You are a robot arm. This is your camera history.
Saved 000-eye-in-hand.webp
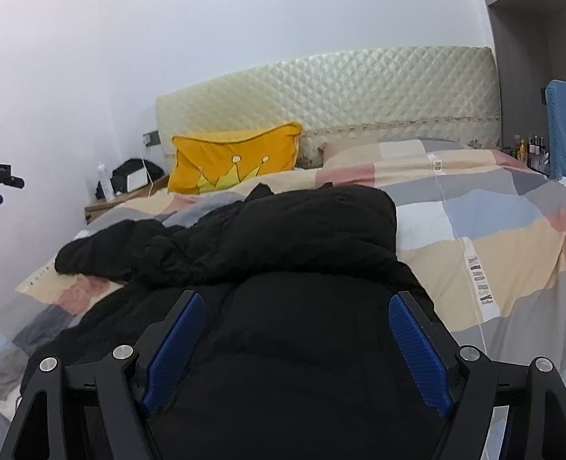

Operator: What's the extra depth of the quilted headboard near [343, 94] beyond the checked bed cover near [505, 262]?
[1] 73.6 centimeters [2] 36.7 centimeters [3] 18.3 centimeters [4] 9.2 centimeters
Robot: [1]
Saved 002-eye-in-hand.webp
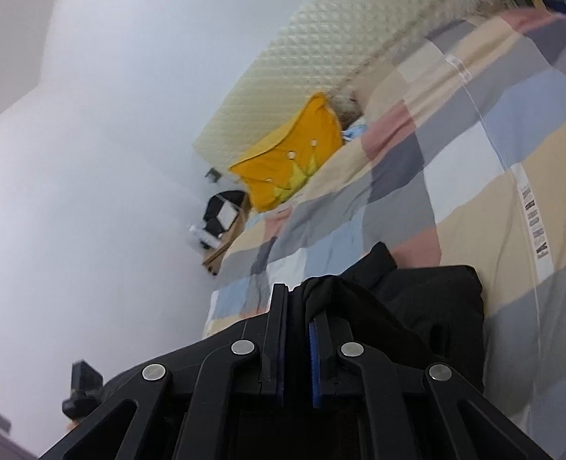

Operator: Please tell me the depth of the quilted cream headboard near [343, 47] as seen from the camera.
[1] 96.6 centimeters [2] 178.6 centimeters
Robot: [1]
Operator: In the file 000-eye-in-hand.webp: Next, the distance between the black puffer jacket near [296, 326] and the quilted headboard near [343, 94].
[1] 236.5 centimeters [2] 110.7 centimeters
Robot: [2]
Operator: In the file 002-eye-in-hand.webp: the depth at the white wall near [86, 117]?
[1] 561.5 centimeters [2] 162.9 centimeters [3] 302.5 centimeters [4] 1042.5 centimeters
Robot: [2]
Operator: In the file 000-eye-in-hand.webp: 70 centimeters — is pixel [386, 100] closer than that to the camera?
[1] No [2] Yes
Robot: [1]
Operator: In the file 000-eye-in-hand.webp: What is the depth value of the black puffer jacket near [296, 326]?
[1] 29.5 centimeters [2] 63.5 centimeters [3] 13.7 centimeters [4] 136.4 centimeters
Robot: [1]
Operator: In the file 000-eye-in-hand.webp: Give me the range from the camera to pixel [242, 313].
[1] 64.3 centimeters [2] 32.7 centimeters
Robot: [2]
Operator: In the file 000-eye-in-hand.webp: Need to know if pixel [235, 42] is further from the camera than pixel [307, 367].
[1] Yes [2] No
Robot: [1]
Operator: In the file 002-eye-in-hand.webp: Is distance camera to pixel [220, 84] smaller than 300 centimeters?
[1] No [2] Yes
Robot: [2]
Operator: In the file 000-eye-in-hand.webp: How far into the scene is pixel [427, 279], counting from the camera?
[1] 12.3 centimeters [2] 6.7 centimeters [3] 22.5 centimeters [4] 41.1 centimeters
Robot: [4]
